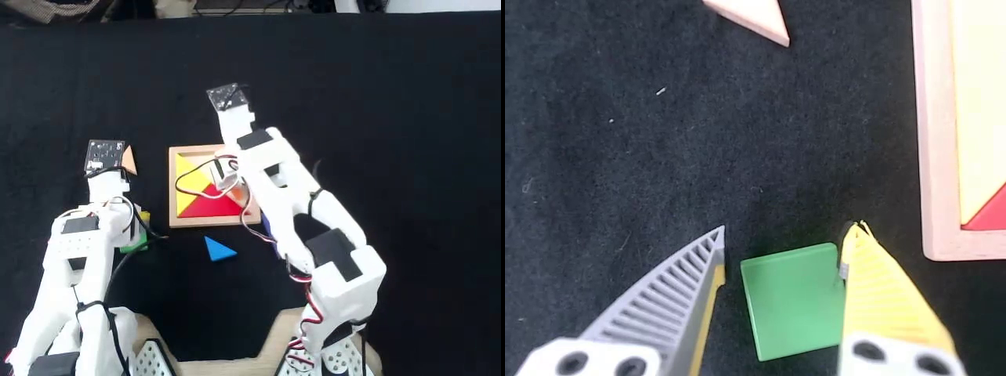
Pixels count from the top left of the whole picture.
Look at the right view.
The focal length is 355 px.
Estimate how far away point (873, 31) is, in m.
0.13
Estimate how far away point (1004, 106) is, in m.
0.13
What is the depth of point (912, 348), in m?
0.07
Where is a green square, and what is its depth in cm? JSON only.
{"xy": [790, 298], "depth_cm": 12.5}
